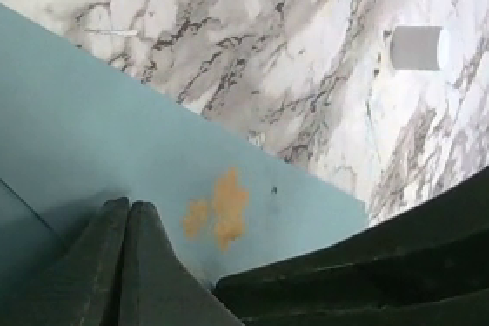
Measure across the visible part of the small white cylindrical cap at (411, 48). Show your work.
True span ≈ 2.6 cm
Endpoints: (390, 48), (449, 48)
Span in the image = 449 - 390 = 59 px
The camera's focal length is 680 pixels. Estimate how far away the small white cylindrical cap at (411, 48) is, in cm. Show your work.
Distance from the camera = focal length × true span / span in the image = 680 × 2.6 / 59 = 30.0 cm
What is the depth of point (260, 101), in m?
0.209
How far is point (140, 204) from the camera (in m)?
0.141
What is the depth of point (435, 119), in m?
0.380
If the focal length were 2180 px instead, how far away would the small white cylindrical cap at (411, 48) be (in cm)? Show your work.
Distance from the camera = focal length × true span / span in the image = 2180 × 2.6 / 59 = 96.1 cm
